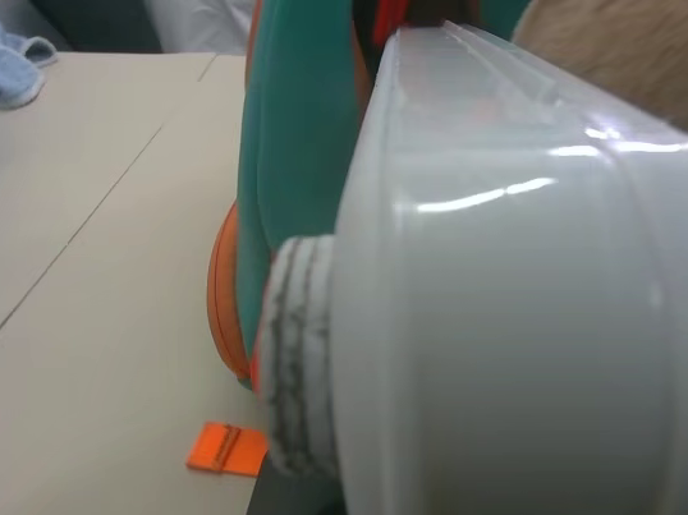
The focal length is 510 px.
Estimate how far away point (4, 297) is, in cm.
32.8
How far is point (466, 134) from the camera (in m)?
0.067
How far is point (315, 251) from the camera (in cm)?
6.0
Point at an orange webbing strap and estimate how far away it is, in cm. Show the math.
Position in the image: (225, 447)
Edges: (223, 472), (231, 425)
Apparent span = sqrt((231 - 223)**2 + (472 - 425)**2) = 48 px
Actual span ~ 2.4 cm
Depth = focal length * actual span / apparent span = 510 * 2.4 / 48 = 25.5 cm
